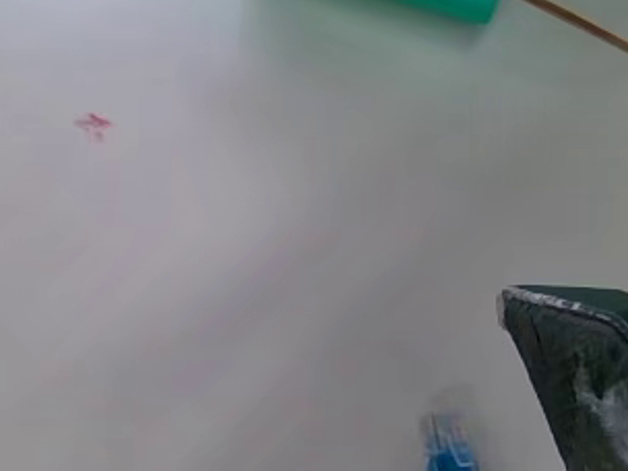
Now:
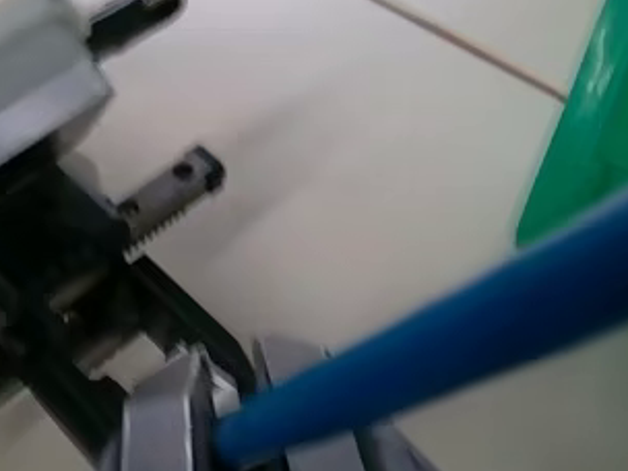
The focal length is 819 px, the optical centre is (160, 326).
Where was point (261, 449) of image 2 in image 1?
on the gripper
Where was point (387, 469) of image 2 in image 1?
on the gripper
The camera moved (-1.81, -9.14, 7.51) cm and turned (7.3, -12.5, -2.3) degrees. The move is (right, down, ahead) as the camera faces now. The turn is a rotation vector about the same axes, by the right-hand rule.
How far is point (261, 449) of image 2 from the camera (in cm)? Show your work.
Match in image 1: it moves with the camera, so can't triangulate
Estimated depth ≈ 7.5 cm
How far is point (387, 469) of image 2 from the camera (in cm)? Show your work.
Match in image 1: it moves with the camera, so can't triangulate
Estimated depth ≈ 7.2 cm
